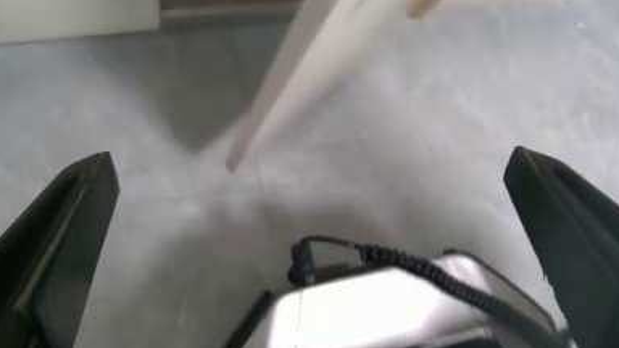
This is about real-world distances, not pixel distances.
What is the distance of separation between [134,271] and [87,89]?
0.279 metres

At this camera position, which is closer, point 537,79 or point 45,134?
point 45,134

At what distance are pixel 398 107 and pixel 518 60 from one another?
0.256m

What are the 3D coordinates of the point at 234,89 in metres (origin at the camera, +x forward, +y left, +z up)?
(0.822, 0.119, 0.132)

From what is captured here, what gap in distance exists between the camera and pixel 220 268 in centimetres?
77.7

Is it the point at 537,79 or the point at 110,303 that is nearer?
the point at 110,303

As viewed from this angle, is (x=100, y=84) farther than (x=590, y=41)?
No

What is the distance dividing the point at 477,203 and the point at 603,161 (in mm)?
273

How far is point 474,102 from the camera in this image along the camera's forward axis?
92.7cm

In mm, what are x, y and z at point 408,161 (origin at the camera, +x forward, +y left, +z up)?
(880, -161, 19)

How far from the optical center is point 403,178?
875 mm

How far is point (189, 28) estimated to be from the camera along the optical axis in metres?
0.816

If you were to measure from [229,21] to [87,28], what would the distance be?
0.698 ft

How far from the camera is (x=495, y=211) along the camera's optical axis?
912 millimetres

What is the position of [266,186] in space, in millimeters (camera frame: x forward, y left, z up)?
(814, 68, -19)

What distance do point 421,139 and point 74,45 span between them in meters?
0.566

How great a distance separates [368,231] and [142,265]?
0.354 metres

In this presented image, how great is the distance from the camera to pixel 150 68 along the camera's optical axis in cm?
79.4

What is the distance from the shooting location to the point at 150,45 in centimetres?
80.1

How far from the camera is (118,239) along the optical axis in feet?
2.450

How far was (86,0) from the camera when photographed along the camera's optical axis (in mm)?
637
